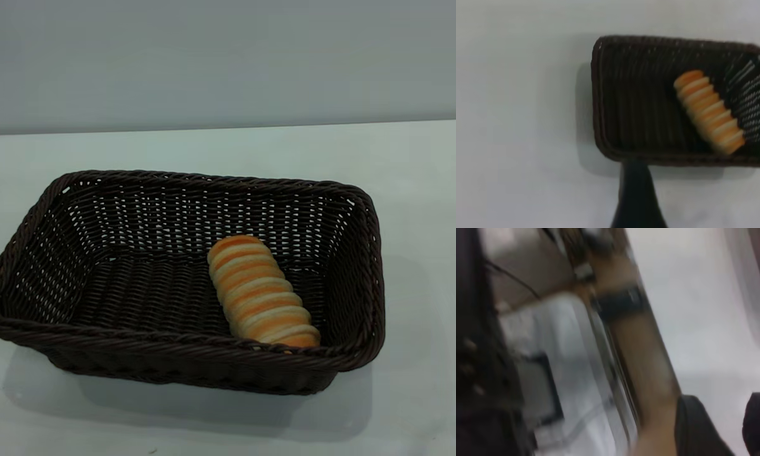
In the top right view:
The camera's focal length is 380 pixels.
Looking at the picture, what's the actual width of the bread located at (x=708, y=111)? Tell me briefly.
The bread located at (x=708, y=111) has a width of 5.7 cm.
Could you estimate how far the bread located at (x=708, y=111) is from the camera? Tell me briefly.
The distance between the lens and the bread located at (x=708, y=111) is 60.1 cm.
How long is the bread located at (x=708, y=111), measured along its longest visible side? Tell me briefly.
At full length, the bread located at (x=708, y=111) measures close to 14.5 cm.
